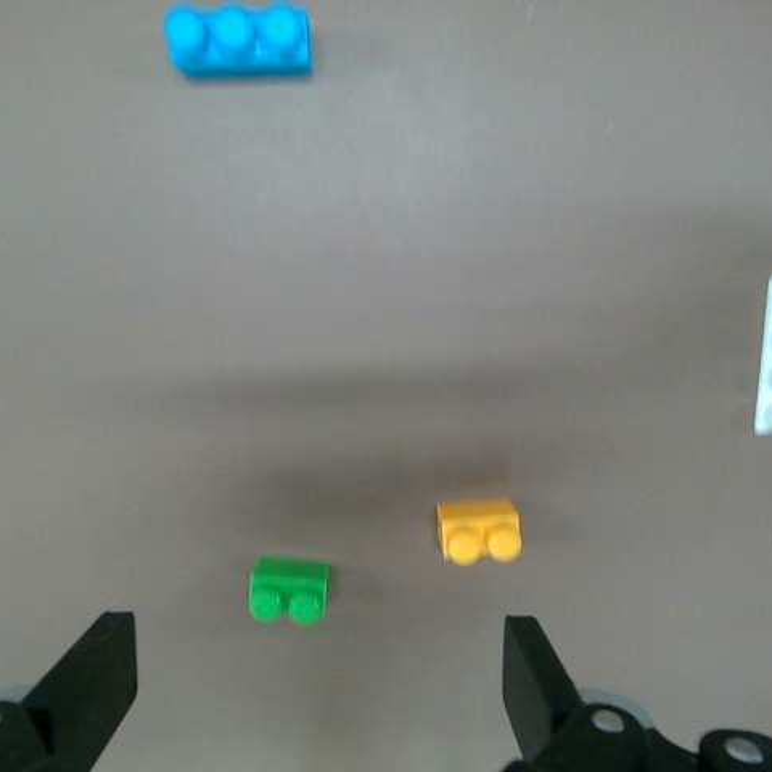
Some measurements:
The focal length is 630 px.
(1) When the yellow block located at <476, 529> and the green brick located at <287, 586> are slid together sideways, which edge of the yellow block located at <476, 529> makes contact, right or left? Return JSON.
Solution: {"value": "left"}
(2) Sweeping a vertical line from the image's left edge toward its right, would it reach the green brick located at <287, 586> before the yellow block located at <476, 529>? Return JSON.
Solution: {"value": "yes"}
